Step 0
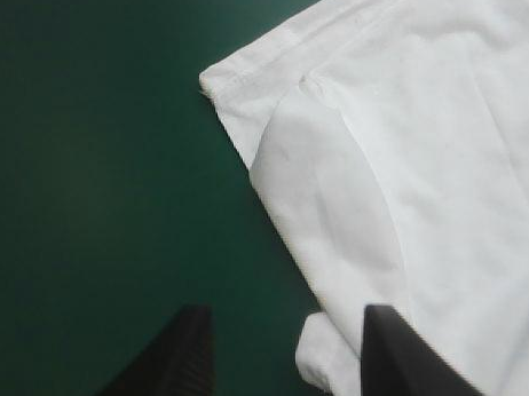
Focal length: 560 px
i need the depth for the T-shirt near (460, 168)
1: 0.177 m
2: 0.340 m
2
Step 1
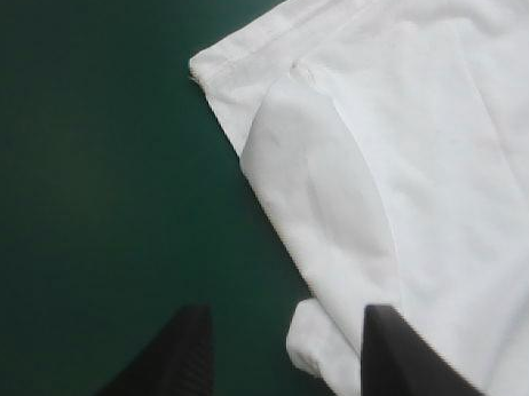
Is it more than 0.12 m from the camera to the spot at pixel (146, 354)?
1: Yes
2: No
2
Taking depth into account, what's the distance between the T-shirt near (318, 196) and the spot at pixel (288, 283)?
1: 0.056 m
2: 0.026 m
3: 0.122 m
1
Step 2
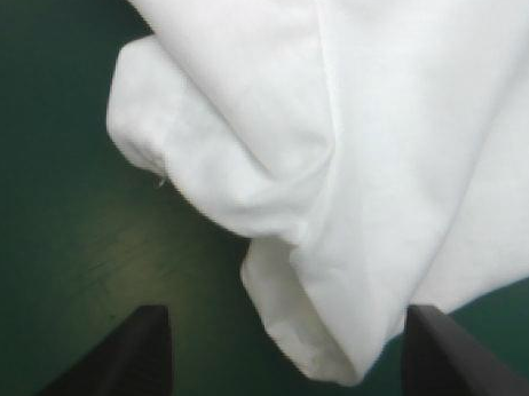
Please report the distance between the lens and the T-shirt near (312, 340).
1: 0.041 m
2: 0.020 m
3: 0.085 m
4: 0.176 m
4
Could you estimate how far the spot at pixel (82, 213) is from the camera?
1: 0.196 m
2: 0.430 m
1
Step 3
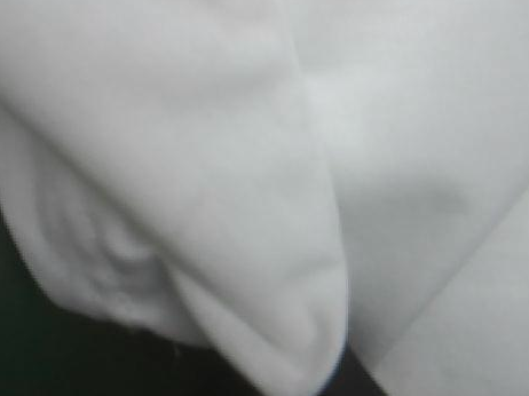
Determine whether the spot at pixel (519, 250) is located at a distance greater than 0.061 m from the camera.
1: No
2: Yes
2
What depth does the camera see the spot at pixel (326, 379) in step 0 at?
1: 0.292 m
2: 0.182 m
1
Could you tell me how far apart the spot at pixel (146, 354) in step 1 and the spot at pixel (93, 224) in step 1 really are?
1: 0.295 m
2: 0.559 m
1
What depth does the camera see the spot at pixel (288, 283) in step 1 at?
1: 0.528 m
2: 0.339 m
2
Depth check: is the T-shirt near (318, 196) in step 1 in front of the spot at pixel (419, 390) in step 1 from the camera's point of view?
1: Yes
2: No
2
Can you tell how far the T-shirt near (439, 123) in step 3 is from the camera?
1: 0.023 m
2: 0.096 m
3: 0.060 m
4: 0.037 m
2
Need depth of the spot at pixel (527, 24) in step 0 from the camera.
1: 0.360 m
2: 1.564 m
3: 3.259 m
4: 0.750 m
1
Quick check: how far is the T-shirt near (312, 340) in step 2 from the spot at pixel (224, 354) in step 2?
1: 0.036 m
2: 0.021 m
1
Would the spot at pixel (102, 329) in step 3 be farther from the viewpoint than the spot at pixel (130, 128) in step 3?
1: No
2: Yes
2
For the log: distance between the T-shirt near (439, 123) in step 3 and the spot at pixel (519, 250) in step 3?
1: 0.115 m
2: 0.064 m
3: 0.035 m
3
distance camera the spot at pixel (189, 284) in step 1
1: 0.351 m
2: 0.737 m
1
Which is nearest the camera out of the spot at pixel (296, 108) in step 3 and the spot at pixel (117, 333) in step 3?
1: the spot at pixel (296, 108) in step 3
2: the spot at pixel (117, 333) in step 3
1
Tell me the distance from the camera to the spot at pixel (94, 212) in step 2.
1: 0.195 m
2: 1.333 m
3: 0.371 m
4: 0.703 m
1
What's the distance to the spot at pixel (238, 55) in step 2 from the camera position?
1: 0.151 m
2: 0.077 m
1
